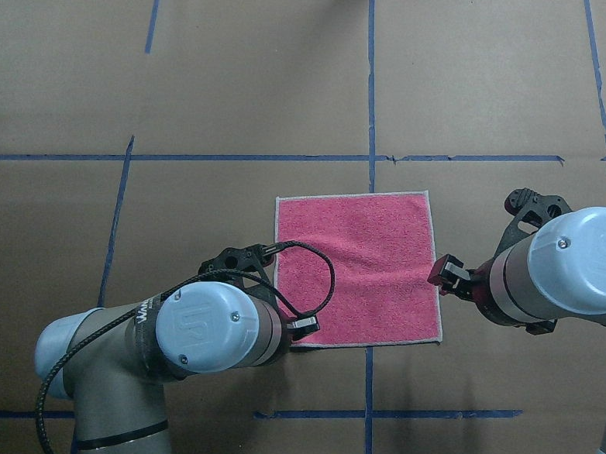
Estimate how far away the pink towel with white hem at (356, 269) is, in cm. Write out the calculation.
Opposite edges: (355, 193), (358, 345)
True span ~ 24.0 cm
Span in pixels = sqrt((358 - 355)**2 + (345 - 193)**2) = 152 px
Focal length ~ 540 px
Depth = focal length * true span / span in pixels = 540 * 24.0 / 152 = 85.3 cm
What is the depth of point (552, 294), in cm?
40.3
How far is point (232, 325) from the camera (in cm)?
45.2
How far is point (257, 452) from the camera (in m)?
0.737
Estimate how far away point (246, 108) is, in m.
0.932
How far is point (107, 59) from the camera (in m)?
0.968
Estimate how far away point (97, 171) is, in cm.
89.0
